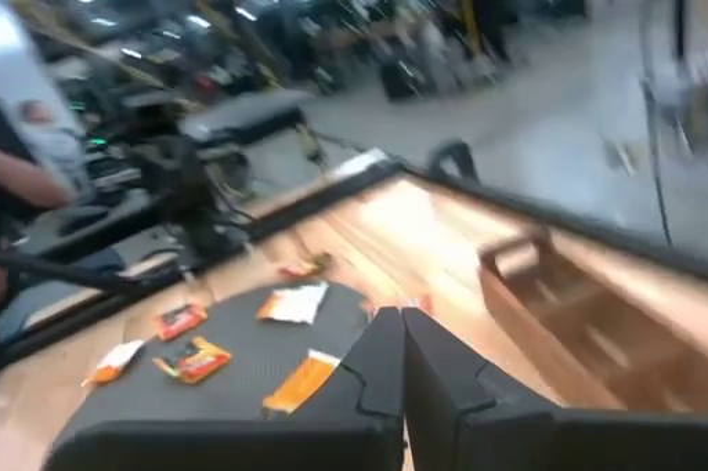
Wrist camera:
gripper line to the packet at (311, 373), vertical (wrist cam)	8 inches down
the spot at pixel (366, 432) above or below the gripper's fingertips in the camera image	below
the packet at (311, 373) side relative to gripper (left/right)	left
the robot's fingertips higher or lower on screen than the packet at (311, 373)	higher
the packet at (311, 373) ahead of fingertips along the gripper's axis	10 inches
